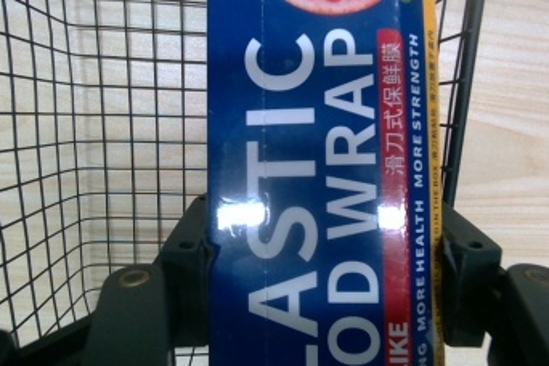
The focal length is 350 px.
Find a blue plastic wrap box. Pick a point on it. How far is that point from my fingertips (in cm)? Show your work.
Where the fingertips would meet: at (309, 215), depth ~ 11.4 cm
Blue plastic wrap box: at (317, 185), depth ~ 7.4 cm
Ahead = object depth - fingertip depth = 7.4 - 11.4 = -4.0 cm
Right of the fingertips ~ -0.2 cm
Down from the fingertips ~ -0.9 cm
Total distance = sqrt(ahead**2 + right**2 + down**2) = sqrt((-4.0)**2 + (-0.2)**2 + (-0.9)**2) = 4.1 cm
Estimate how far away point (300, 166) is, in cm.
7.4
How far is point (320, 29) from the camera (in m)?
0.073
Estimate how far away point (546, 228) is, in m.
0.201
